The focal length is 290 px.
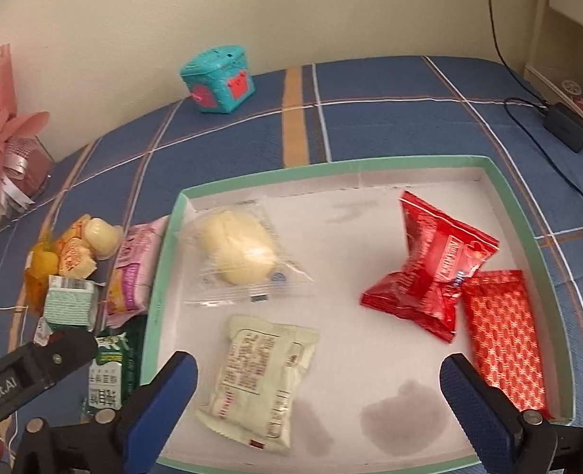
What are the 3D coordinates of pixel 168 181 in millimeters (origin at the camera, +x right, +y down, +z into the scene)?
(-148, -68, 328)

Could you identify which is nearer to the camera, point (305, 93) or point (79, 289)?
point (79, 289)

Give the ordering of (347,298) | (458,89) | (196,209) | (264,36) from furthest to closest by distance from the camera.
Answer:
(264,36) → (458,89) → (196,209) → (347,298)

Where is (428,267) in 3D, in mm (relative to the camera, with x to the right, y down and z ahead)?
(78, 16, 153)

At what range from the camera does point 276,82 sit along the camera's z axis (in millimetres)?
424

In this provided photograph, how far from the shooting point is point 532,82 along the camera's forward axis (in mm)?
383

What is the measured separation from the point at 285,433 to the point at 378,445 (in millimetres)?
59

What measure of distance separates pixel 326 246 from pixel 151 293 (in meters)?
0.149

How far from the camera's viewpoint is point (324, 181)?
0.256m

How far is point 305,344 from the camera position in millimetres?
187

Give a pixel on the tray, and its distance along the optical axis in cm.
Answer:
[526,237], 17.4 cm

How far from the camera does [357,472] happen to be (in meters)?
0.134

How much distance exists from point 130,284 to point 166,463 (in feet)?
0.457

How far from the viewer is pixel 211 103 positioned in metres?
0.387

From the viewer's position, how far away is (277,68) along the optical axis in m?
0.466

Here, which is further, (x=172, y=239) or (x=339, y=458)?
(x=172, y=239)

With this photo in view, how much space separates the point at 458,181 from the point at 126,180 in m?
0.403

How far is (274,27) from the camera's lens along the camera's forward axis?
0.408 meters

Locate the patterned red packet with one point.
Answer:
(504, 333)
